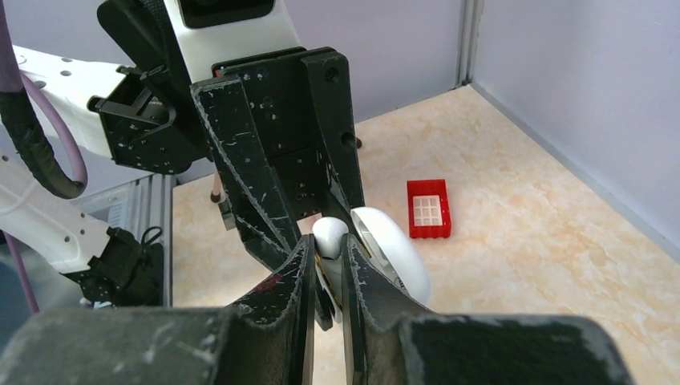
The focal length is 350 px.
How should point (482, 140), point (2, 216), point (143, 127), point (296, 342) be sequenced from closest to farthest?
point (296, 342)
point (143, 127)
point (2, 216)
point (482, 140)

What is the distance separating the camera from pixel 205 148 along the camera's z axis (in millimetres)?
267

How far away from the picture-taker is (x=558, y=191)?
22.53 inches

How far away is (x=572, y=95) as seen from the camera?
0.577 meters

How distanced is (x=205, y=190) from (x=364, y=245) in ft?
2.060

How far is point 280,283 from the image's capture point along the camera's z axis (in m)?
0.091

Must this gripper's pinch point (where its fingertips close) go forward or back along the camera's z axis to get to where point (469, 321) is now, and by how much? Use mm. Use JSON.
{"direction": "back", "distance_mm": 116}

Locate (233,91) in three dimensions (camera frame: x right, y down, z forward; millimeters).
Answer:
(-47, -45, 151)

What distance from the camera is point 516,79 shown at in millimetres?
688

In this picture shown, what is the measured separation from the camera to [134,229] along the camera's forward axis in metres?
0.669

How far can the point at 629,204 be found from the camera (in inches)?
21.18

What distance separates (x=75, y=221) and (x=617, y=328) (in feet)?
2.254

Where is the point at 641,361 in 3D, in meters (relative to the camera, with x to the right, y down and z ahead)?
(0.352, 0.195, 0.402)

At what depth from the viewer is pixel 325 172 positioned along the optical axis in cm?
18.5

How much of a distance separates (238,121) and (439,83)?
2.475ft

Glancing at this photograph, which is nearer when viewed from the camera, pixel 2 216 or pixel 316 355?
pixel 2 216

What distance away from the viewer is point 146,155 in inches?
10.57

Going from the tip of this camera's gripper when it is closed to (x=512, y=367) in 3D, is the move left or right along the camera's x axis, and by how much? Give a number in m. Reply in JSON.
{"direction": "right", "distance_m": 0.019}

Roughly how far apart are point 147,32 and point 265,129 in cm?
10.9

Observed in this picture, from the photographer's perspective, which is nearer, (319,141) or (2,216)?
(319,141)

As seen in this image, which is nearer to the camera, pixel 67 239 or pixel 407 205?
pixel 67 239

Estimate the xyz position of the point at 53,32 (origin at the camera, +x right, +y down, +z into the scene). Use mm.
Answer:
(-451, -255, 539)

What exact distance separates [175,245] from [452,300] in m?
0.487

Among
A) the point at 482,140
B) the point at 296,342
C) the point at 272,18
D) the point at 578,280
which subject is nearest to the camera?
the point at 296,342

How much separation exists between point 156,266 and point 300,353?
2.012ft

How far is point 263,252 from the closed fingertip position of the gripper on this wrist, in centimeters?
6.1

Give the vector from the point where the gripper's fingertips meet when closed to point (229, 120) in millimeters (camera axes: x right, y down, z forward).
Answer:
(-45, -53, 5)
